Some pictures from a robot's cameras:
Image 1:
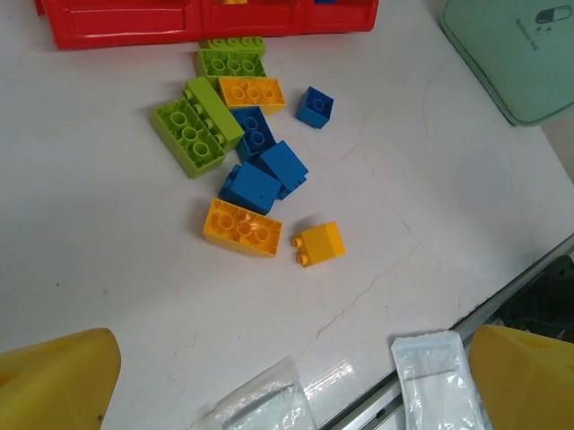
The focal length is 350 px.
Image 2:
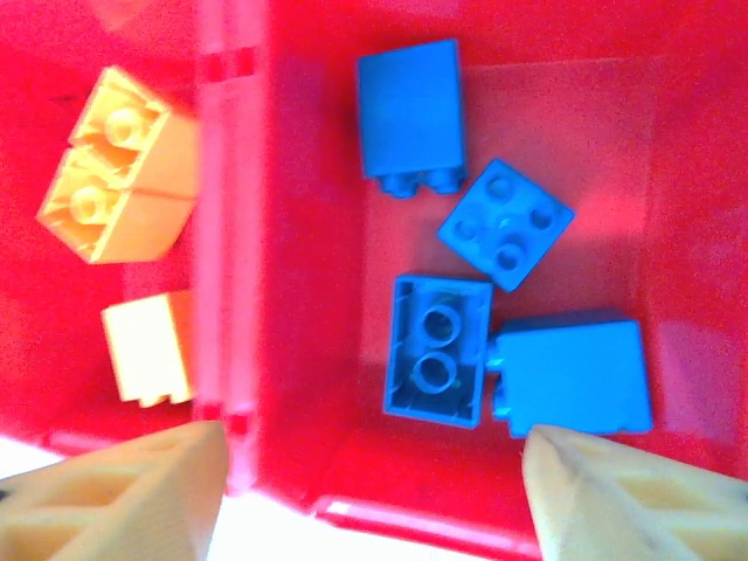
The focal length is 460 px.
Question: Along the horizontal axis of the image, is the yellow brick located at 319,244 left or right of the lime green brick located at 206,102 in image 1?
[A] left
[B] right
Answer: [B]

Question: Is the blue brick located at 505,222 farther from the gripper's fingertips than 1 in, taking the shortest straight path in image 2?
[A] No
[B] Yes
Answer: [B]

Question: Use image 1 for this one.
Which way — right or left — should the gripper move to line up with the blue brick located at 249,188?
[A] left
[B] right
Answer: [A]

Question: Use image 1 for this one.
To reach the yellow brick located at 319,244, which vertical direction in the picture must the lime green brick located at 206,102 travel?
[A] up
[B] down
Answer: [B]

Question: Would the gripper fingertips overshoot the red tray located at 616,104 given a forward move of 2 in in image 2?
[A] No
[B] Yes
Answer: [A]

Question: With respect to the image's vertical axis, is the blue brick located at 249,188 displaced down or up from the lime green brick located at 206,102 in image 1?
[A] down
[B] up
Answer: [A]

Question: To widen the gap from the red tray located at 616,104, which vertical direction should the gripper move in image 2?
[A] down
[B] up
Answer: [A]

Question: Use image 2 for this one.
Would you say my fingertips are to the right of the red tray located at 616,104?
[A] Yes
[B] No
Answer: [B]

